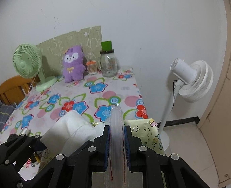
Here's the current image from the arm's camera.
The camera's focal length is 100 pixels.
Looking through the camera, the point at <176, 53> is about 22.9 in away.
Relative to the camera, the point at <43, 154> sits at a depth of 4.6 in.
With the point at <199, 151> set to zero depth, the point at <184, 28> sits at -9.3 in.
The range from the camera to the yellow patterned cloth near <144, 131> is 6.6 in.
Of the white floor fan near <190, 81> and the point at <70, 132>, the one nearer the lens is the point at <70, 132>.
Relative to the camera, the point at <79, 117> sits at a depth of 5.4 in.
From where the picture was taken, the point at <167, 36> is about 20.5 in away.
